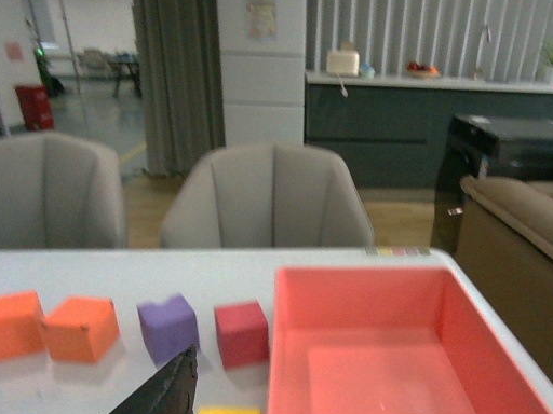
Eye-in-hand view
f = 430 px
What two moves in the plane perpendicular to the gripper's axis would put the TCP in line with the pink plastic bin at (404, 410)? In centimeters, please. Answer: 8.6 centimeters right, 33.3 centimeters down
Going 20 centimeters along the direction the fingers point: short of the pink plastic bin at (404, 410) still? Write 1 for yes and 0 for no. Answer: 1
